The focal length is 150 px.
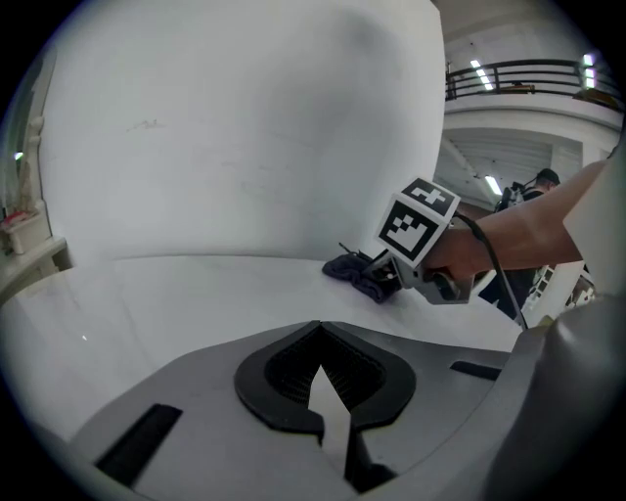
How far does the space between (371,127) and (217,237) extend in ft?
1.398

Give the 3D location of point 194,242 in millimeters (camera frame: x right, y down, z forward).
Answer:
(-265, -15, 264)

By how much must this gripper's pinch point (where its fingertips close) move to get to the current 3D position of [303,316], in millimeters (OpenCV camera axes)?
(-26, 38, 79)

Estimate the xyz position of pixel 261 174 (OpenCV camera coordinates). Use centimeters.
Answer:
(-10.9, -14.7, 26.3)

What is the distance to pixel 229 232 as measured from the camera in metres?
0.284

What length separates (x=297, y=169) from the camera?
280 mm

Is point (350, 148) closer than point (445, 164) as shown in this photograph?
Yes

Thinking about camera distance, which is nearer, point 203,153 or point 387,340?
point 387,340

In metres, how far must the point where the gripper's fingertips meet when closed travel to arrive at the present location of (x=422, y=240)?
0.122

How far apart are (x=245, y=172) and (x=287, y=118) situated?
0.135m

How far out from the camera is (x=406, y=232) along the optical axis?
14.7 centimetres

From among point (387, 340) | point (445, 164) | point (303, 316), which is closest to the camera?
point (387, 340)

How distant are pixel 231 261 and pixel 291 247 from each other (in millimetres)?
137

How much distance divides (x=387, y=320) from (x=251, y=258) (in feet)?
0.903

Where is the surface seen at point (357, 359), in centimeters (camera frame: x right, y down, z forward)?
(2.1, 5.9, 6.7)

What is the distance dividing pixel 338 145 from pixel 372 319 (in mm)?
342

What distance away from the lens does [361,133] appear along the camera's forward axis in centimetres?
28.0

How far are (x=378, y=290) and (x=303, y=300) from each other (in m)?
0.129

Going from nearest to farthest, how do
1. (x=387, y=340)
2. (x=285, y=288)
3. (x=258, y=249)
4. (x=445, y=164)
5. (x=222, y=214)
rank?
(x=387, y=340)
(x=285, y=288)
(x=222, y=214)
(x=258, y=249)
(x=445, y=164)

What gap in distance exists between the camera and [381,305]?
237mm

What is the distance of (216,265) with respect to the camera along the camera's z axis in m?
0.241

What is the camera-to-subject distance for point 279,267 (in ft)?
0.934

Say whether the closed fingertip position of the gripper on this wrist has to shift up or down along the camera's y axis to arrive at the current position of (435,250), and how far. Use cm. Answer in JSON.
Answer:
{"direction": "up", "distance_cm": 5.3}

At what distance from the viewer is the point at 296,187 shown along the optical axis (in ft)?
0.966

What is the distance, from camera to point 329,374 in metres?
0.088

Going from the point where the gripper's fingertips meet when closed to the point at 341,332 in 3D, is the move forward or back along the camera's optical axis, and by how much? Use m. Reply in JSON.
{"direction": "back", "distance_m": 0.021}

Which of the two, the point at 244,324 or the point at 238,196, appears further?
the point at 238,196
